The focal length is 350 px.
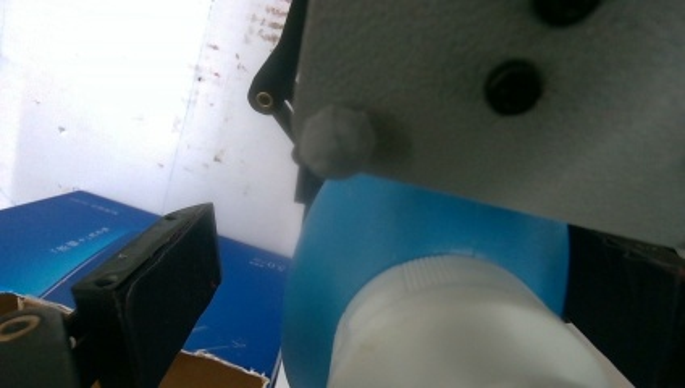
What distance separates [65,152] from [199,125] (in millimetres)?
143

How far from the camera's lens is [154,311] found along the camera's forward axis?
0.265 ft

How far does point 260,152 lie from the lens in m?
0.34

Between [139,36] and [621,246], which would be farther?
[139,36]

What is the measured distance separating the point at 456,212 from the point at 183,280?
73 millimetres

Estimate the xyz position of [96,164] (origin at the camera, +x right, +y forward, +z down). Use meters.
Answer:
(-0.249, 0.351, -0.030)

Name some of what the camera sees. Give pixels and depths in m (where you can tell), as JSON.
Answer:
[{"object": "white cap", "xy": [451, 322]}, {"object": "box", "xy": [73, 235], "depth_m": 0.277}]

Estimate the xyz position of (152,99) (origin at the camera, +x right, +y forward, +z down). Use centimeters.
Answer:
(-18.2, 33.4, -9.1)

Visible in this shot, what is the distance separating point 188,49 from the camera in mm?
322

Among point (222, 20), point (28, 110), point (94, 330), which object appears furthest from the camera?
point (28, 110)

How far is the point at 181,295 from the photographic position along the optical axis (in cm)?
9.3

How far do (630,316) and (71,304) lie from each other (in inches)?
10.38

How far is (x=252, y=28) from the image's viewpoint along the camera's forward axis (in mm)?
316

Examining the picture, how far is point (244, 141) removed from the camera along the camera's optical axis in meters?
0.34

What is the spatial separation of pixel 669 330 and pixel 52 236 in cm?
34.8

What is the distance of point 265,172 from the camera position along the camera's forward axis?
348 millimetres

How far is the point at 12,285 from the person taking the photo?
0.21 metres

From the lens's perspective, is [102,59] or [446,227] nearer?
[446,227]
